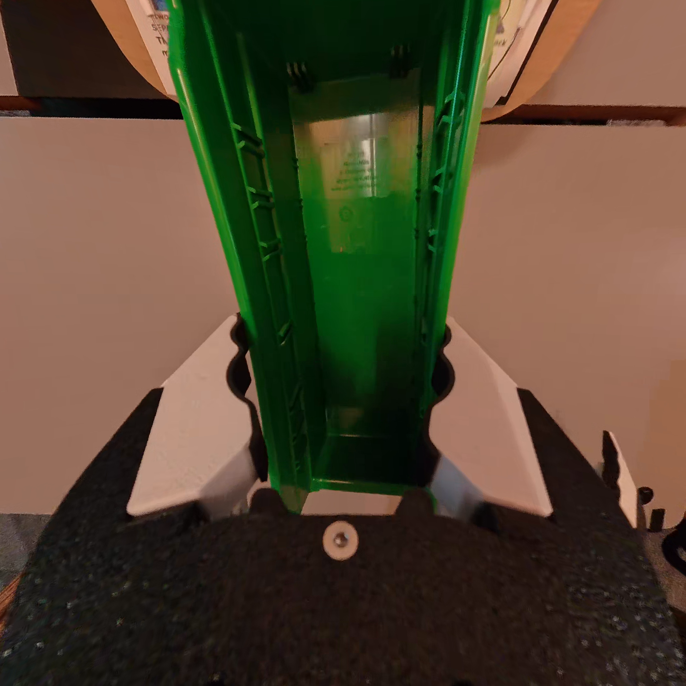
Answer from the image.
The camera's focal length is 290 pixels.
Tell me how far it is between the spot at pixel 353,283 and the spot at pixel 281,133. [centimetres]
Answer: 9 cm
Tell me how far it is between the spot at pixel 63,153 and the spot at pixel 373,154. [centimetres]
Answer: 43 cm
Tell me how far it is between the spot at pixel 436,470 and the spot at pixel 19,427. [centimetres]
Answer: 65 cm
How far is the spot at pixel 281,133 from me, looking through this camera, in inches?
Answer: 6 in
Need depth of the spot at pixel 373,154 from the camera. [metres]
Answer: 0.17 m
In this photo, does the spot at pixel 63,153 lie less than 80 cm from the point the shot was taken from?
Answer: yep
